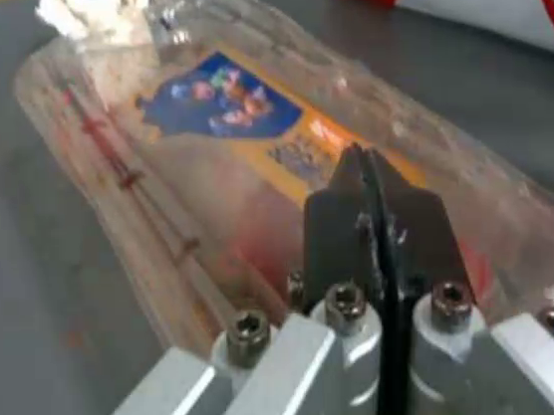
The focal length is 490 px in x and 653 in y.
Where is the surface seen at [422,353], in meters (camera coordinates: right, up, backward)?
(0.027, -0.020, -0.088)

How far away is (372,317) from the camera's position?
0.093 m

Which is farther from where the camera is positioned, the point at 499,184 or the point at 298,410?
the point at 499,184

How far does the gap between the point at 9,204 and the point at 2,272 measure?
32 mm

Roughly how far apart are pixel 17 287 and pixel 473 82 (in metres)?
0.239

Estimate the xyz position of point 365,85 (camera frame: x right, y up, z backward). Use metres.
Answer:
(0.050, 0.052, -0.267)

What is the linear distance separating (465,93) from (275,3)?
0.152 m

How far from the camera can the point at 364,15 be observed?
340 mm

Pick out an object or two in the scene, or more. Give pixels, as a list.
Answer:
- clear tray (243, 151)

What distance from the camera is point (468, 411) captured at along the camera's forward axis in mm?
87

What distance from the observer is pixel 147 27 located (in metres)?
0.276

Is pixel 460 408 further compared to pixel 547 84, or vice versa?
pixel 547 84

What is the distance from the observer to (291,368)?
7.7 cm

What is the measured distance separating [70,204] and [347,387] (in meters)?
0.151

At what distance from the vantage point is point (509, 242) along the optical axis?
0.653 feet

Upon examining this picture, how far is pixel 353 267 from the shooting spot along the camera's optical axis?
102 millimetres

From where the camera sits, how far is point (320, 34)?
1.041ft

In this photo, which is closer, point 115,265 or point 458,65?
point 115,265
